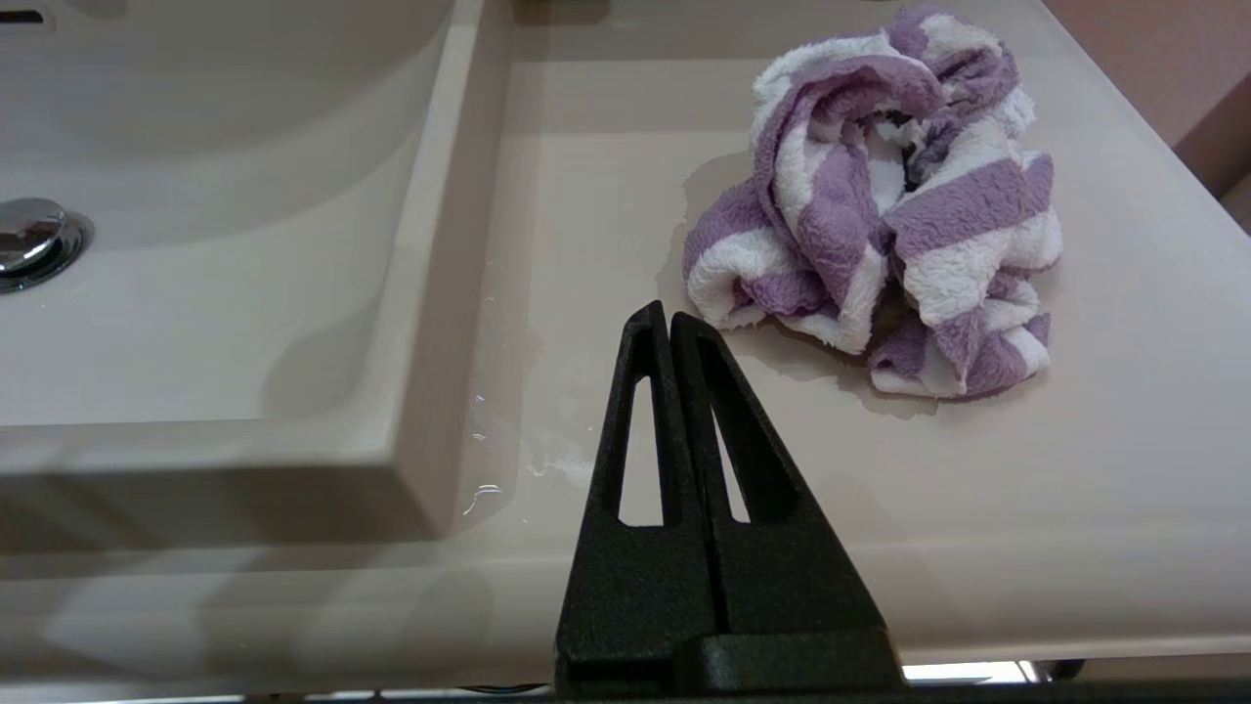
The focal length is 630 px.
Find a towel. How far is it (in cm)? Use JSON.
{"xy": [875, 226], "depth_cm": 23.3}
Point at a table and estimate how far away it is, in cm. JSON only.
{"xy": [1075, 469], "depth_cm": 22.4}
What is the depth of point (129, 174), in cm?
41.8
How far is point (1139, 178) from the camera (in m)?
0.311
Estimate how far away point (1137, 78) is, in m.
0.549
